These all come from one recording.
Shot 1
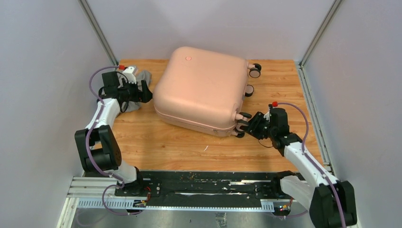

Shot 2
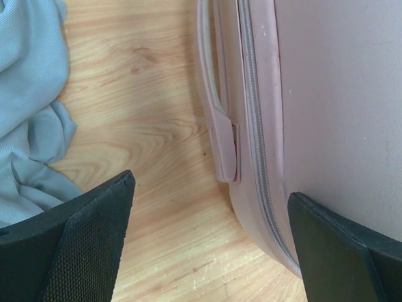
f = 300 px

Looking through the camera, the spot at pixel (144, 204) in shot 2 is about 27.5 cm away.
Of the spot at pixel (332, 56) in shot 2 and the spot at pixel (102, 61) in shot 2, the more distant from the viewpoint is the spot at pixel (102, 61) in shot 2.
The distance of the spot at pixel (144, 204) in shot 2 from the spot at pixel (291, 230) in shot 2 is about 16.7 cm.
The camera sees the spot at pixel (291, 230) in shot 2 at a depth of 13.9 cm.
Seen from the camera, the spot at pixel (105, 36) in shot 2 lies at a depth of 28.7 cm.
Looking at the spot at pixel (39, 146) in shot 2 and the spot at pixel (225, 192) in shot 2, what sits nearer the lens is the spot at pixel (39, 146) in shot 2.
